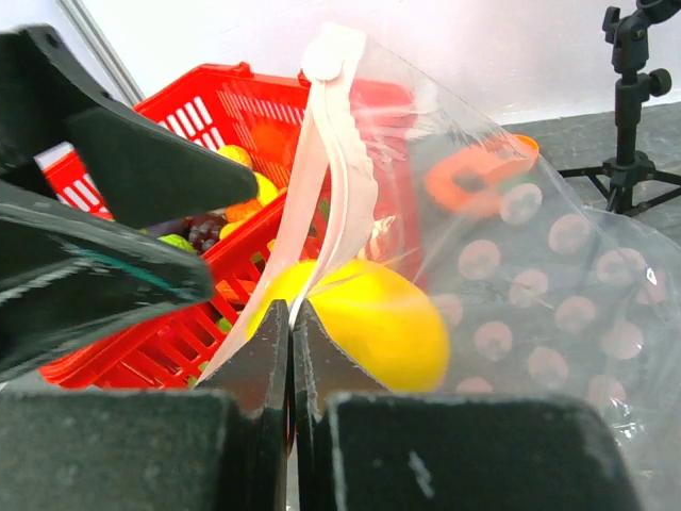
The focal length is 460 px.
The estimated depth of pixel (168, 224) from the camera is 0.59 metres.
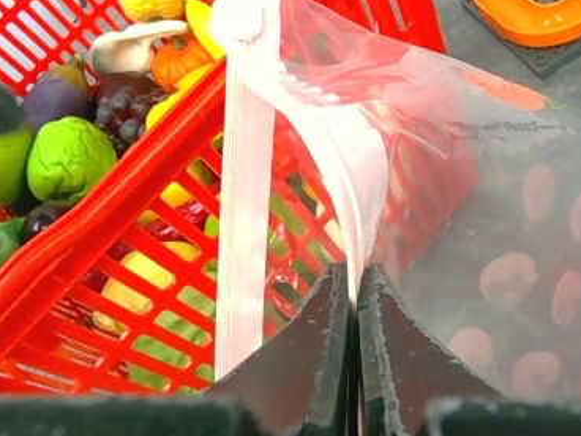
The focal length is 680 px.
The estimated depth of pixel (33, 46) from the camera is 0.65 metres.
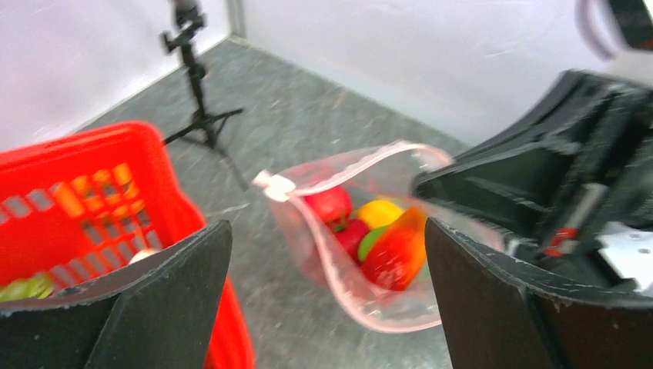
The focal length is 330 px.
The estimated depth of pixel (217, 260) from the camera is 0.13 metres.
